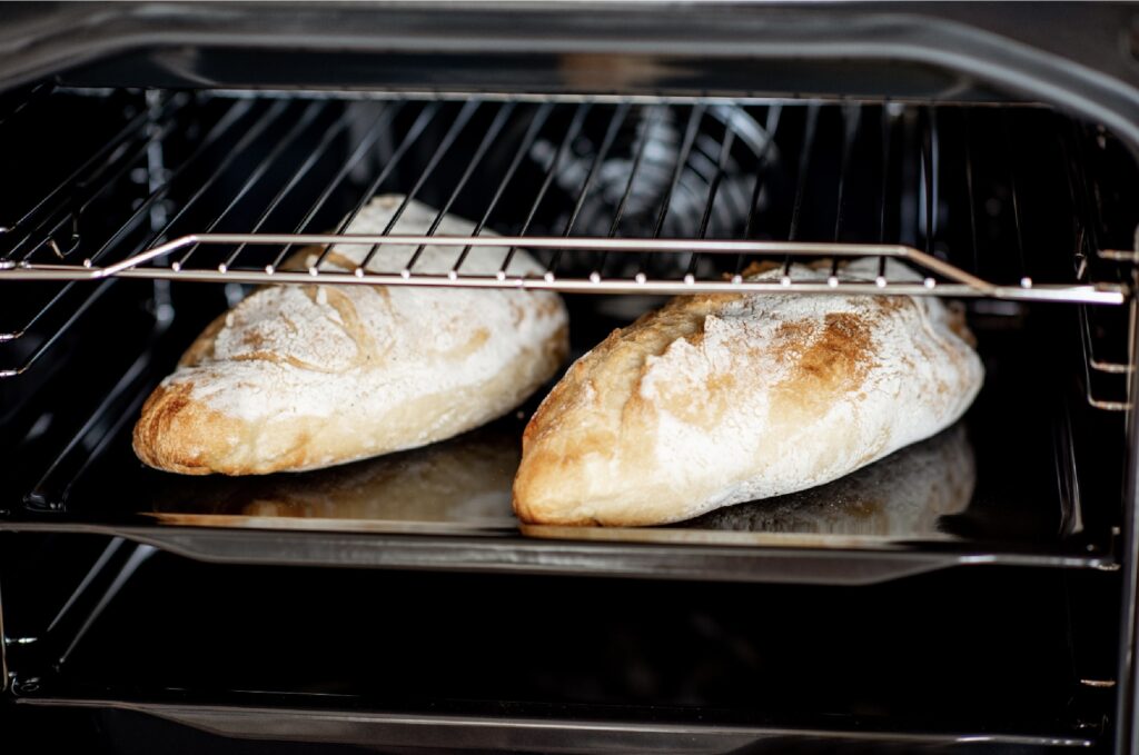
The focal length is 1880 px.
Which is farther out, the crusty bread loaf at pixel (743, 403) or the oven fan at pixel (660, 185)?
The oven fan is more distant.
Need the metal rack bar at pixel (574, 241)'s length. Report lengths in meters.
Somewhere around 0.442 m.
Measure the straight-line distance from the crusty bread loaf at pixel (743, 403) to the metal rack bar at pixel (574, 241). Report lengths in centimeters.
About 10.9 cm.
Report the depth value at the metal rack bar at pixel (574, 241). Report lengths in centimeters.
74.6 cm, roughly.
